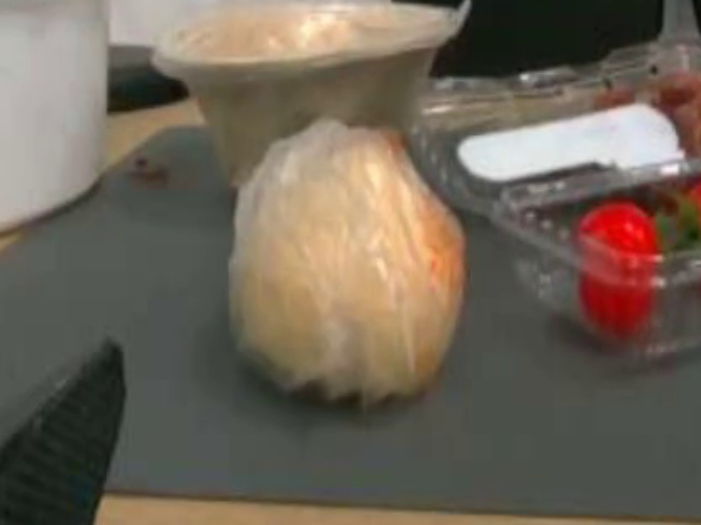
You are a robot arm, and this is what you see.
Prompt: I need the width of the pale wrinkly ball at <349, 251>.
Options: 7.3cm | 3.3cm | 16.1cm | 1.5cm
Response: 7.3cm

